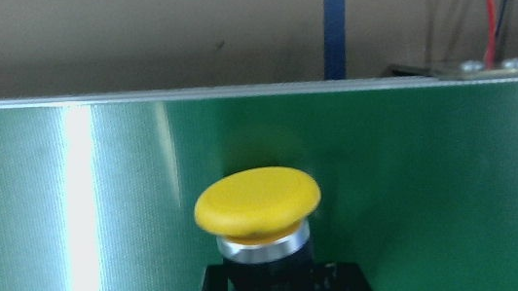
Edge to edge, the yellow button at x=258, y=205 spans 1.5 inches.
